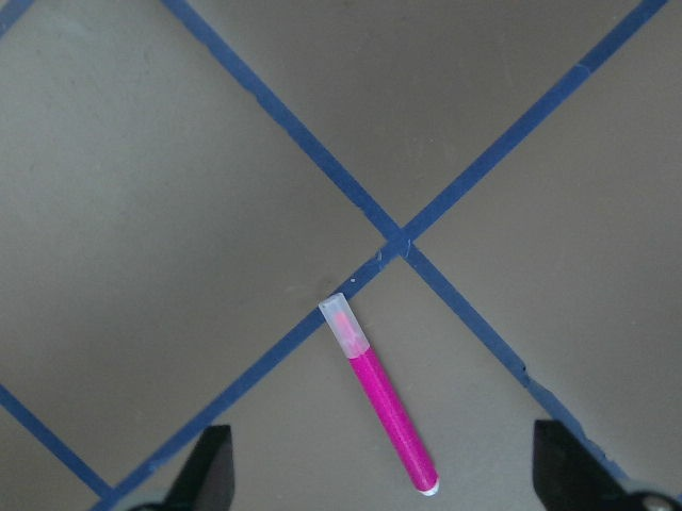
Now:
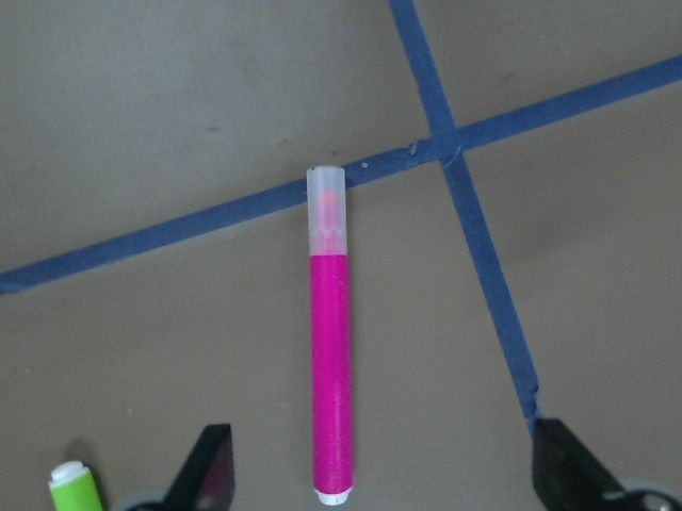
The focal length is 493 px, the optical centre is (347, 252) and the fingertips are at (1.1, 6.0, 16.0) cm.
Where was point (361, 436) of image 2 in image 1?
[430, 445]
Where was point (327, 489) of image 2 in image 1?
[425, 487]
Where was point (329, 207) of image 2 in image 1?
[345, 323]
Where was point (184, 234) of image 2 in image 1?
[257, 377]
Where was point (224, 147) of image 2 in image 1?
[253, 311]
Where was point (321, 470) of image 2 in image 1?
[415, 477]
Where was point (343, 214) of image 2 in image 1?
[355, 322]
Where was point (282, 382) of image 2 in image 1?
[367, 436]
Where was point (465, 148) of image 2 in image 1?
[413, 239]
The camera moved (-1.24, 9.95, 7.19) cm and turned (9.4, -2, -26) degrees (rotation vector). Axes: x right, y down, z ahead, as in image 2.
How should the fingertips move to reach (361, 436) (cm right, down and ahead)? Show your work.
Same point in image 1: (430, 445)
Lens distortion: small
With the camera's turn undone = (430, 445) rotated by (-9.4, 2, 26) degrees = (334, 567)
Shift in y = 567 − 436 = 131 px
Pixels from centre = 567 − 252 = 315 px
Depth = (focal length × move down − pixels from centre × move ahead) ÷ shift = (493 × 9.95 − 315 × 7.19) ÷ 131 = (4905.35 − 2264.85) ÷ 131 = 2640.5 ÷ 131 = 20.2 cm
Right of the camera = (x − centre x) × depth ÷ focal length = (361 − 347) × 20.2 ÷ 493 = 0.6 cm
Down from the camera = (y − centre y) × depth ÷ focal length = (436 − 252) × 20.2 ÷ 493 = 7.5 cm
From the fingertips = (right, down, depth) − fingertips = (0.6, 7.5, 20.2) − (1.1, 6.0, 16.0) = (-0.5, 1.5, 4.2) cm
Between the fingers? no
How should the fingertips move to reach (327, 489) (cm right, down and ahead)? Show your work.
Same point in image 1: (425, 487)
Lens distortion: small
With the camera's turn undone = (425, 487) rotated by (-9.4, 2, 26) degrees = (309, 610)
Shift in y = 610 − 489 = 121 px
Pixels from centre = 610 − 252 = 358 px
Depth = (focal length × move down − pixels from centre × move ahead) ÷ shift = (493 × 9.95 − 358 × 7.19) ÷ 121 = (4905.35 − 2574.02) ÷ 121 = 2331.33 ÷ 121 = 19.3 cm
Right of the camera = (x − centre x) × depth ÷ focal length = (327 − 347) × 19.3 ÷ 493 = -0.8 cm
Down from the camera = (y − centre y) × depth ÷ focal length = (489 − 252) × 19.3 ÷ 493 = 9.3 cm
From the fingertips = (right, down, depth) − fingertips = (-0.8, 9.3, 19.3) − (1.1, 6.0, 16.0) = (-1.9, 3.3, 3.3) cm
Between the fingers? no
